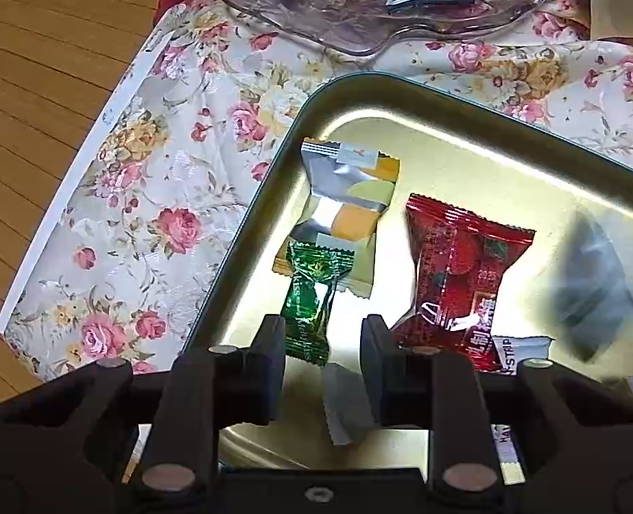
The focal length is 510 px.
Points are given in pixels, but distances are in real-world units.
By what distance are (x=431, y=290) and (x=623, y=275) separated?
0.118m

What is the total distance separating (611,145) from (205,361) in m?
0.267

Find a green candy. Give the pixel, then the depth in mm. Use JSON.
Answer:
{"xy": [312, 301], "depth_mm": 250}

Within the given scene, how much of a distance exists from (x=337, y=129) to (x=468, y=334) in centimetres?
13.3

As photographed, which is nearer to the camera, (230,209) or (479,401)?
(479,401)

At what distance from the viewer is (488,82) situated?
262 mm

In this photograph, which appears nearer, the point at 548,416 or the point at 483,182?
the point at 548,416

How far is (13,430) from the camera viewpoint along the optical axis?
6.6 cm

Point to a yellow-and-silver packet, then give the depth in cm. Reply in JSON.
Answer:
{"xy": [343, 199], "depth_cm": 25.8}

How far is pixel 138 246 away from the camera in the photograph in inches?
10.84

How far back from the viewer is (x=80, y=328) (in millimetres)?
274

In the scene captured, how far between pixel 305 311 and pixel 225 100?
0.427 ft

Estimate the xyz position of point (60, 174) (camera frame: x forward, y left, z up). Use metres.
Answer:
(0.656, 0.365, 0.111)

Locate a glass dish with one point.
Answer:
[316,14]

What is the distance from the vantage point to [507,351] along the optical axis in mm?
238

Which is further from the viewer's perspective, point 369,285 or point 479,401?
point 369,285

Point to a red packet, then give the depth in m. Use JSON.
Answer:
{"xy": [461, 281], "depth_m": 0.225}

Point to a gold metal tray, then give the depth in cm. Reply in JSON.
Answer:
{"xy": [453, 103], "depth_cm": 25.3}

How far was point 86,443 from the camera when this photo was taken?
0.223 ft

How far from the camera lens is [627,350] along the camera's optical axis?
0.238m

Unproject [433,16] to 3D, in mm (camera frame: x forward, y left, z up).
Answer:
(259, -66, 133)

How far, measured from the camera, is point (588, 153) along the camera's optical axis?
234 mm

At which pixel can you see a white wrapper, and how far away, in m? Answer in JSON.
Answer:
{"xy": [340, 406], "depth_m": 0.240}
